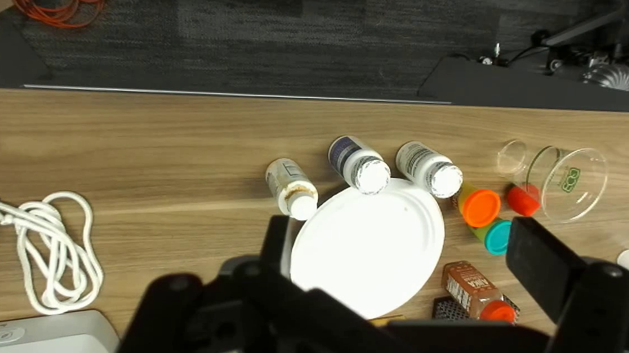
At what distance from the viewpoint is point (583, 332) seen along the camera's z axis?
3.26 inches

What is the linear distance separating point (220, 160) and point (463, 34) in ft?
5.107

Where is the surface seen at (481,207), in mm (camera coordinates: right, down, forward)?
(215, 40, 521)

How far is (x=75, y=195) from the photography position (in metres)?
0.426

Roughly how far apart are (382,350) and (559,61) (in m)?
1.618

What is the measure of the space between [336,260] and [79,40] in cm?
125.4

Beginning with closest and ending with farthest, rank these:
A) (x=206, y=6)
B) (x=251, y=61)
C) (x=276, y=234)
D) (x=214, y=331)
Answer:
(x=214, y=331) → (x=276, y=234) → (x=206, y=6) → (x=251, y=61)

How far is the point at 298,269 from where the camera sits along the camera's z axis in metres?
0.523

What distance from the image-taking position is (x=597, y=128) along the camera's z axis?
1.943 feet

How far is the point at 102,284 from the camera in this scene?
1.560 feet

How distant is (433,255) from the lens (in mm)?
569

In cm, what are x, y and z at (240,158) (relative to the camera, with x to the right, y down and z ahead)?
(-8.3, -2.0, 46.4)

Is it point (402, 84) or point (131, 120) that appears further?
point (402, 84)

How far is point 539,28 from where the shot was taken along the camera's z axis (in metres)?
1.790

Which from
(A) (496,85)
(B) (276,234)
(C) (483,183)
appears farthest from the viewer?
(A) (496,85)

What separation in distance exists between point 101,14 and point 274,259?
1489 millimetres

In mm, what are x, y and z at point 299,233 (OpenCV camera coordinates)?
(-18, 69, 500)

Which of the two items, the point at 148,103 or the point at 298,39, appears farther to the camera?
the point at 298,39

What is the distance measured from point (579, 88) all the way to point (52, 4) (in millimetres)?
1576

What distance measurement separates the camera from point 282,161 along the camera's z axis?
465mm

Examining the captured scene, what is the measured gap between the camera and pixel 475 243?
608mm

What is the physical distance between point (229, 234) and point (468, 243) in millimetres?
352
